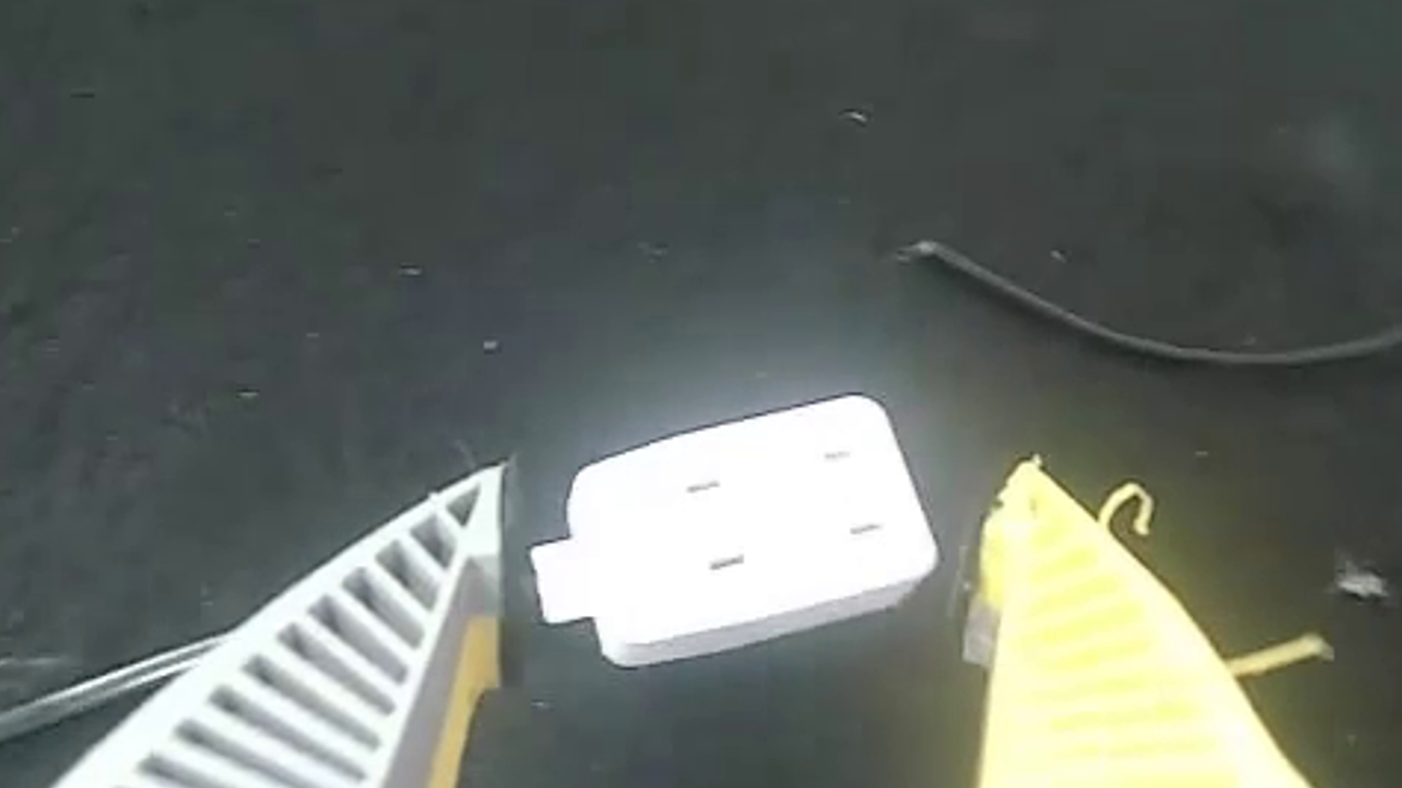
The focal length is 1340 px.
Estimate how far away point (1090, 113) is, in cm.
27.4
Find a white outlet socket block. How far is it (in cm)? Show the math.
Pixel: (762, 526)
Edge pixels: (701, 433), (756, 641)
Size in the image = sqrt((756 - 701)^2 + (641 - 433)^2) = 215 px
True size: about 3.2 cm
Depth = focal length * true size / size in the image = 1340 * 3.2 / 215 = 19.9 cm
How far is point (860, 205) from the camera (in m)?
0.256
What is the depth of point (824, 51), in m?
0.274
